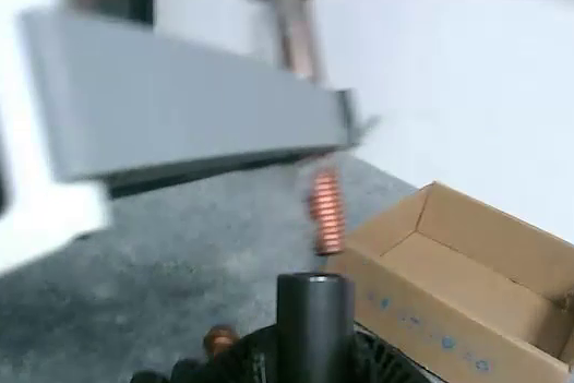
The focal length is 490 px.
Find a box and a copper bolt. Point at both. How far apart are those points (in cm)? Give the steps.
Box: pixel (481, 296), depth ~ 38.4 cm
Copper bolt: pixel (222, 335), depth ~ 27.1 cm
Gap across the image ~ 17.6 cm
Depth gap = 38.4 - 27.1 = 11.3 cm
Total distance = sqrt(gap across the image**2 + depth gap**2) = sqrt(17.6**2 + 11.3**2) = 20.9 cm
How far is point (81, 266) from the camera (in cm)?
31.2
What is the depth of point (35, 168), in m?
0.069
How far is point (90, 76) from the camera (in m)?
0.072
